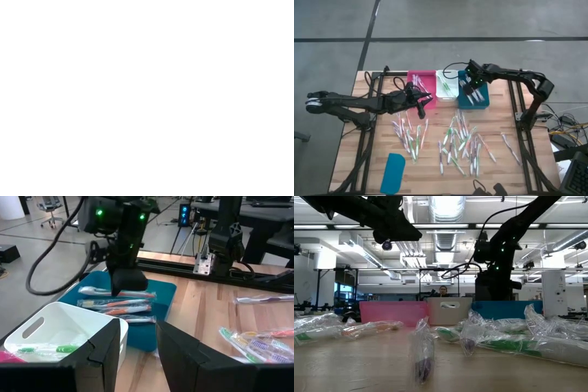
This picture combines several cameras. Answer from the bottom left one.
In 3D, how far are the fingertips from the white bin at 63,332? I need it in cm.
34.3

